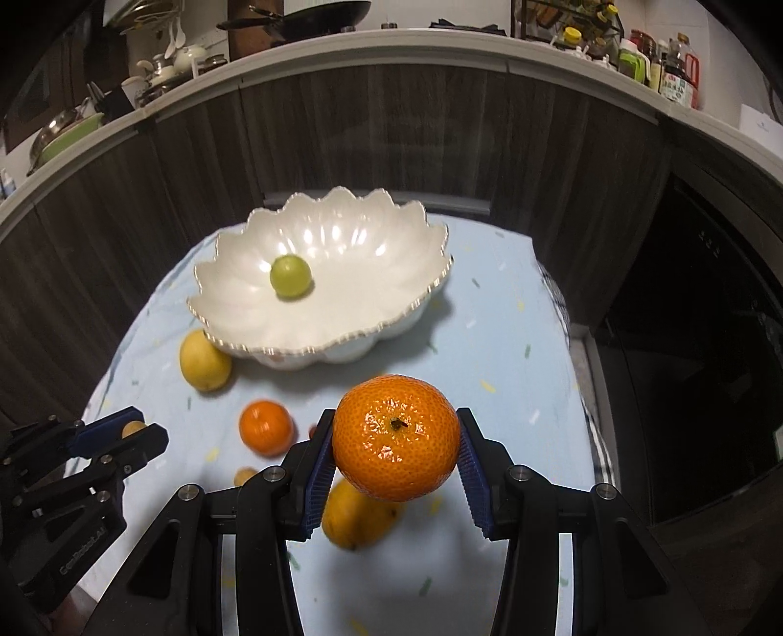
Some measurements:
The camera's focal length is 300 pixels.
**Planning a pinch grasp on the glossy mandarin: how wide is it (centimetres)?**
4.3 cm

